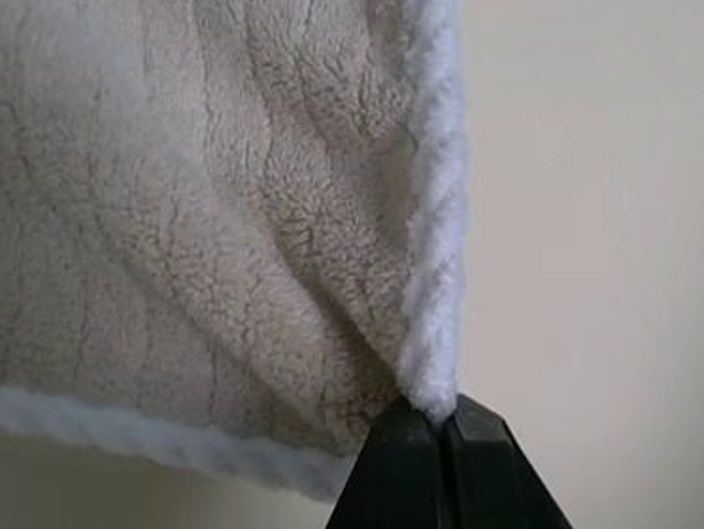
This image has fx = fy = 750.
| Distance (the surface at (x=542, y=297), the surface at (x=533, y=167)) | 3.6 cm |
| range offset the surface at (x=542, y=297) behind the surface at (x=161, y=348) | 6.0 cm |
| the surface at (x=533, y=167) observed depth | 20.8 cm |
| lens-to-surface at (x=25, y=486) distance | 17.6 cm |
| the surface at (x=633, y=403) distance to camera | 22.0 cm |
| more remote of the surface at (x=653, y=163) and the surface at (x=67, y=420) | The surface at (x=653, y=163) |
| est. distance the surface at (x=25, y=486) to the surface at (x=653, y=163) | 19.2 cm |
